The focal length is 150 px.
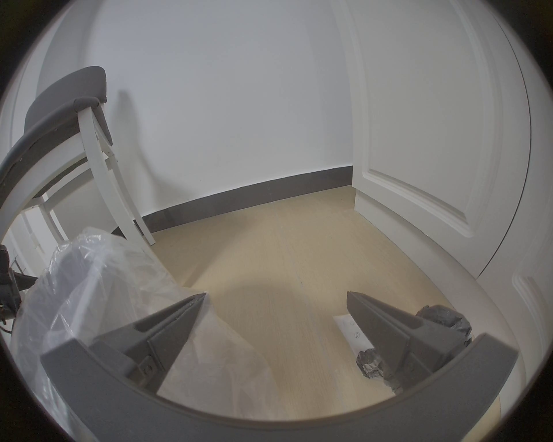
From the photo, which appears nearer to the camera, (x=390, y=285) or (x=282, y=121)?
(x=390, y=285)

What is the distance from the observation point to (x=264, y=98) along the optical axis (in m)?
0.436

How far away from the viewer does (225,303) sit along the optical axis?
0.273 metres

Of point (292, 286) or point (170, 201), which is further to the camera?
point (170, 201)

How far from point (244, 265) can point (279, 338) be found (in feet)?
0.635

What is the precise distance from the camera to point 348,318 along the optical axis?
0.184 m

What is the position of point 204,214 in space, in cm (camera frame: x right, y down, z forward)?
(-31.4, -2.9, 60.6)

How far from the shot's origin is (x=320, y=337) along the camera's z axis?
19.4cm

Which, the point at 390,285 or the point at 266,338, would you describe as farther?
the point at 390,285

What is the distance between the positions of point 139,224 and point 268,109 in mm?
656

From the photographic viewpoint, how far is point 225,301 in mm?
277

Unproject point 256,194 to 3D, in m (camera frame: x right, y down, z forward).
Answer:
(-0.083, -0.112, 0.608)

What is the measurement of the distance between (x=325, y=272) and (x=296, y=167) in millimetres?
434

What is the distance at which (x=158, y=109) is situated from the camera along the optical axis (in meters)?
0.368

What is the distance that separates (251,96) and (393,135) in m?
0.464

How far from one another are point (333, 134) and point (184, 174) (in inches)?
24.43

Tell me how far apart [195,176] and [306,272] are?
0.526 metres

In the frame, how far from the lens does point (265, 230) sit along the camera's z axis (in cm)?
47.1

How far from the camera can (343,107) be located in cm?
48.4

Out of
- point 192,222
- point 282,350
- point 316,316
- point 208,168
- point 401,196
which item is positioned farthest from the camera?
point 192,222

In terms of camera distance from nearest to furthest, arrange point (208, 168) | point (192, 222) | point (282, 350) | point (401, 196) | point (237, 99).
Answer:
point (282, 350) → point (401, 196) → point (237, 99) → point (208, 168) → point (192, 222)

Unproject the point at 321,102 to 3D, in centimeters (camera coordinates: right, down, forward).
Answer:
(17.1, -45.9, 46.7)

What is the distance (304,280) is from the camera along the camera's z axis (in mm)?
295
